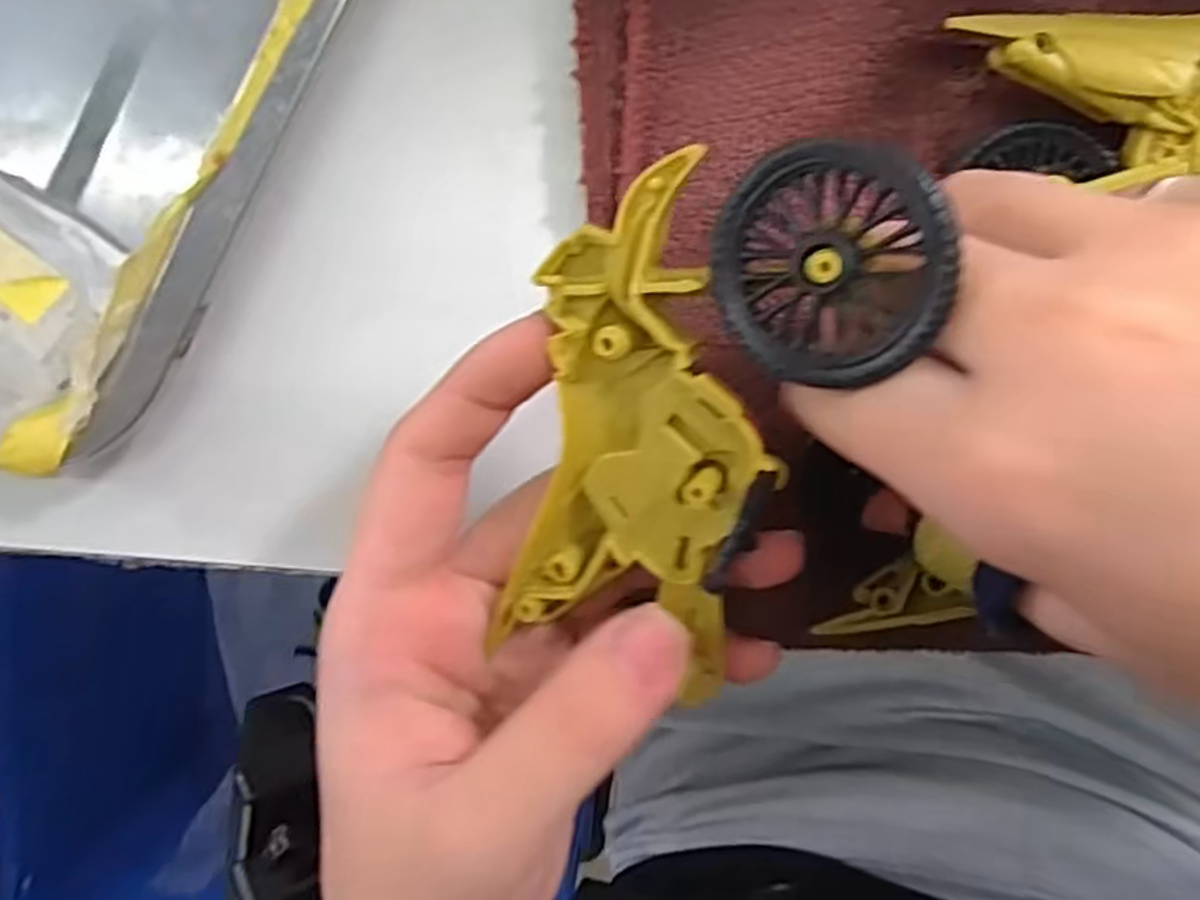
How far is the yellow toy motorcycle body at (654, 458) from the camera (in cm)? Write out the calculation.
Edge pixels: (703, 146), (685, 700)
Actual span ≈ 10.3 cm
Apparent span = √((703 − 685)² + (700 − 146)²) = 554 px
Focal length ≈ 860 px
Distance = focal length × actual span / apparent span = 860 × 10.3 / 554 = 16.0 cm
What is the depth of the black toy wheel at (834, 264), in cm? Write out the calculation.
Edge pixels: (708, 264), (960, 264)
Actual span ≈ 4.0 cm
Apparent span = 960 − 708 = 252 px
Distance = focal length × actual span / apparent span = 860 × 4.0 / 252 = 13.7 cm
